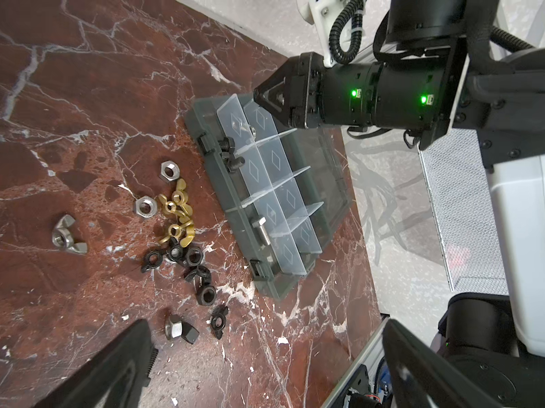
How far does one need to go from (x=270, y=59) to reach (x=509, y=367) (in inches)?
22.84

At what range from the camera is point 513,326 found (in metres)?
0.26

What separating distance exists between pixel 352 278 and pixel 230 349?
387 mm

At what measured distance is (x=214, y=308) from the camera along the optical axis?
1.064 feet

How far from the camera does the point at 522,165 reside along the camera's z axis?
173mm

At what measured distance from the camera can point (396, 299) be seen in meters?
0.70

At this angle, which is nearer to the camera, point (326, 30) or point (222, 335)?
point (326, 30)

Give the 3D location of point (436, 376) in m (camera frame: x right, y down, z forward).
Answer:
(0.048, 0.047, 0.068)

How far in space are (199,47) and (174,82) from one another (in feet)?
0.29

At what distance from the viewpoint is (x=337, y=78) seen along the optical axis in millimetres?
231

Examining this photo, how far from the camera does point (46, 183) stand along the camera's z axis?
0.731 feet

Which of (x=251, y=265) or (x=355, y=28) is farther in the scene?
(x=251, y=265)

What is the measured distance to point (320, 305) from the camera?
1.620 ft

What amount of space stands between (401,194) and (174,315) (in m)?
0.64

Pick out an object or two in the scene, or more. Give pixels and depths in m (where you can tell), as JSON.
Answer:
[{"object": "silver screw", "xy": [261, 231]}, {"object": "grey organizer box", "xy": [222, 187], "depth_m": 0.334}]

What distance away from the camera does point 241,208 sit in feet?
1.08

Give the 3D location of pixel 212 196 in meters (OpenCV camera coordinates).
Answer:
(-0.093, -0.012, 0.354)

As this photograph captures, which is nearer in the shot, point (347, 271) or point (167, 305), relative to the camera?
point (167, 305)
